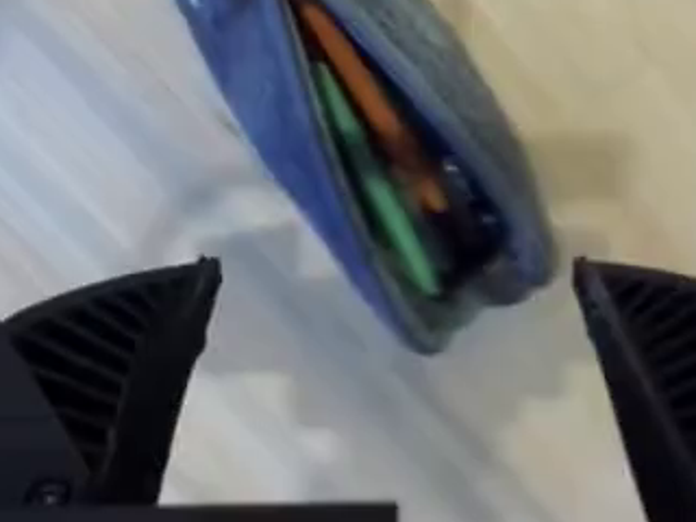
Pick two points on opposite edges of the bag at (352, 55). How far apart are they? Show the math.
Real size ≈ 9.0 cm
Opposite edges: (242, 129), (428, 5)
Size in the image = √((428 − 242)² + (129 − 5)²) = 224 px
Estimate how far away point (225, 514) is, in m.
0.100
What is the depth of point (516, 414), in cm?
38.5
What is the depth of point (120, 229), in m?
0.360
